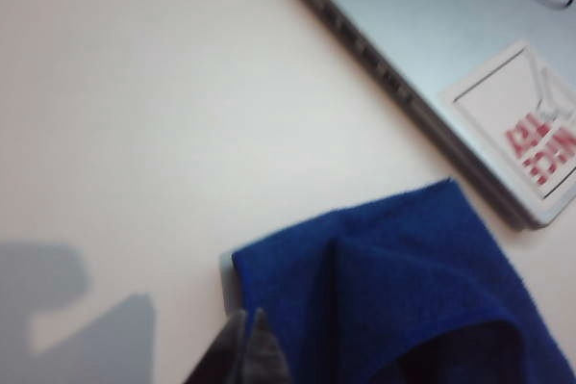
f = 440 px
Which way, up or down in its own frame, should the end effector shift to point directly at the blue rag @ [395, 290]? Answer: down
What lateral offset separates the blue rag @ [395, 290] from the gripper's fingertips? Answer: right 5.1 centimetres
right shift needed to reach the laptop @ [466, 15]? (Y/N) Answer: Y
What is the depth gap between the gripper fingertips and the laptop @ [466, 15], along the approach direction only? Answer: 24.2 centimetres
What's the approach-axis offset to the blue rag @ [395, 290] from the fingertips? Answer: 6.5 centimetres
